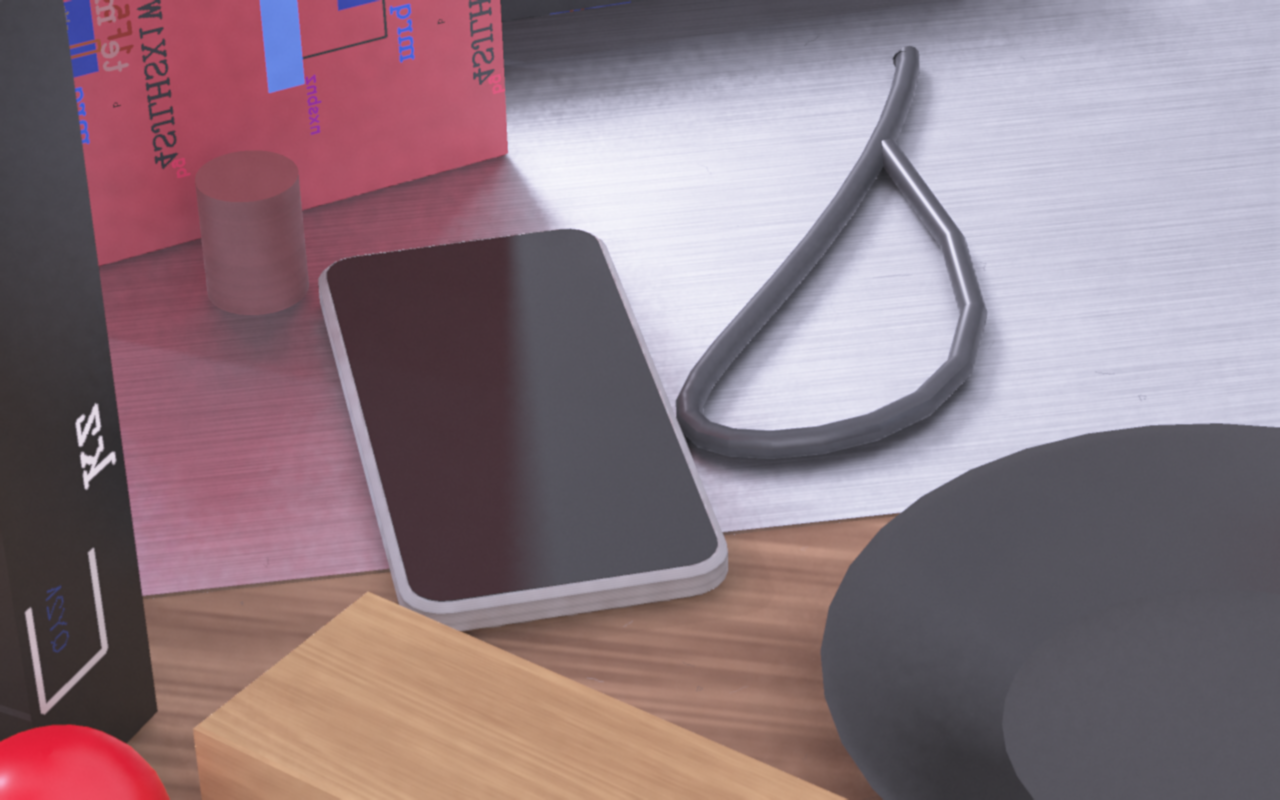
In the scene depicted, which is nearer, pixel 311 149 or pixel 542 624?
pixel 542 624

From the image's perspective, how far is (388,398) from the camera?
31.02 inches

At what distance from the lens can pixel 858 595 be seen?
703mm

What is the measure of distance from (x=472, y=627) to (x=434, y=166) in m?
0.193

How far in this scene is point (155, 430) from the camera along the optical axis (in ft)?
2.606

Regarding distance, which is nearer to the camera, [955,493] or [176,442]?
[955,493]

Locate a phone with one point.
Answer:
[516,432]

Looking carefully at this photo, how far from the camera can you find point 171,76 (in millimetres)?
837

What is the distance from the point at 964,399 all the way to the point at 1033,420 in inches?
0.69

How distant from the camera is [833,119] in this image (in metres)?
0.907

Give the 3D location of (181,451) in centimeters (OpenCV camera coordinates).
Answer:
(-10.4, 1.2, 78.7)

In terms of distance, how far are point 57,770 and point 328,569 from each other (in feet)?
0.421

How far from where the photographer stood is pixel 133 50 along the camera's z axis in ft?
2.720

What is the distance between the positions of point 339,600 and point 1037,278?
0.661 ft

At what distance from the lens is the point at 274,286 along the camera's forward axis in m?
0.832

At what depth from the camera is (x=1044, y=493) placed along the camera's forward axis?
2.416ft

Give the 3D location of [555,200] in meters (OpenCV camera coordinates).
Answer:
(-0.021, -0.050, 0.876)

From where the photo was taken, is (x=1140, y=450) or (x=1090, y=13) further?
(x=1090, y=13)
